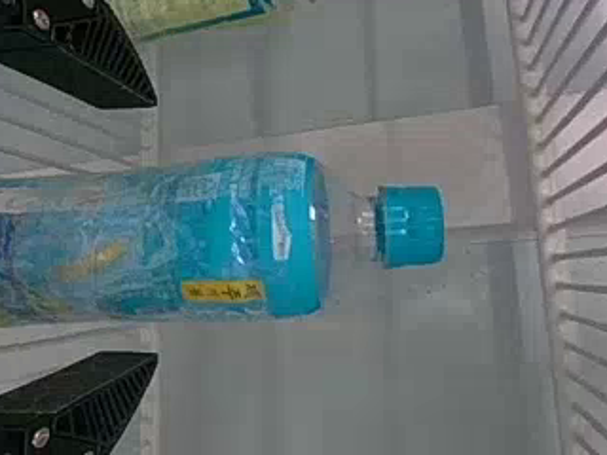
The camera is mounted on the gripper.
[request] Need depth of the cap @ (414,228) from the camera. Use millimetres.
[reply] It's roughly 141 millimetres from the lens.
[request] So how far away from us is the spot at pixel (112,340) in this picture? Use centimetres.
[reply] 30.0 centimetres, roughly.
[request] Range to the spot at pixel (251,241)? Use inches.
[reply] 5.2 inches from the camera.
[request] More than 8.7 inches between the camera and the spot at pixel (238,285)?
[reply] No
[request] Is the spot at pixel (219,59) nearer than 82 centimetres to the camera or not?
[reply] Yes
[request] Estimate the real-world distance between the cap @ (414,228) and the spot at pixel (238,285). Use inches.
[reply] I'd say 2.5 inches.
